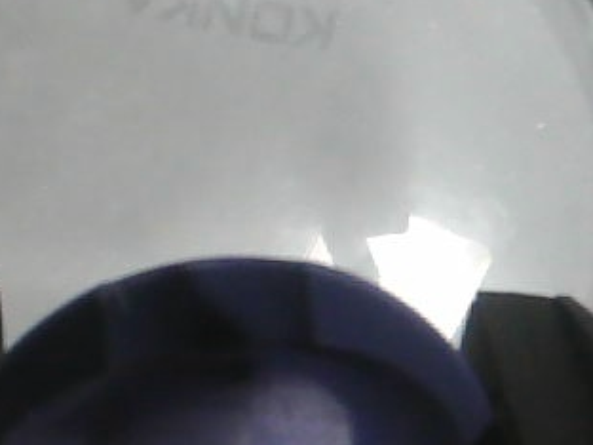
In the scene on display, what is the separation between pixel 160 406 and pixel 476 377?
0.106 feet

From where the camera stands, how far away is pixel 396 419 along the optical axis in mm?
99

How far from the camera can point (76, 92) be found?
5.76 inches

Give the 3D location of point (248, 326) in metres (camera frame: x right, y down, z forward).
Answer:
(-0.005, 0.010, 0.096)

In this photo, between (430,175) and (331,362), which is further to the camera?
(430,175)

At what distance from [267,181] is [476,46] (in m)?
0.041

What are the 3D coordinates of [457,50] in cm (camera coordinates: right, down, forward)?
(2.7, -2.9, 15.5)

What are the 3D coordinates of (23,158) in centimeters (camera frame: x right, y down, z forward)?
(-4.4, -1.0, 14.9)

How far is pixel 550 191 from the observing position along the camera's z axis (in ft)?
0.546

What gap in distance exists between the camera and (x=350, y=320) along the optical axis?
0.097 metres

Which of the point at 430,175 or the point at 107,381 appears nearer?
the point at 107,381

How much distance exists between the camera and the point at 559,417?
9.4cm

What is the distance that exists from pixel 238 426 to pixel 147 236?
0.214ft

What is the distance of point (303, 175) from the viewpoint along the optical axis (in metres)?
0.159

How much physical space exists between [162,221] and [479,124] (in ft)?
0.185

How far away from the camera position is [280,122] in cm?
15.5

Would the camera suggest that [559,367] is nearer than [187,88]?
Yes

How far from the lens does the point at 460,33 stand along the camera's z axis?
0.507 feet

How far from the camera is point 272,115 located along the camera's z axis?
154 mm
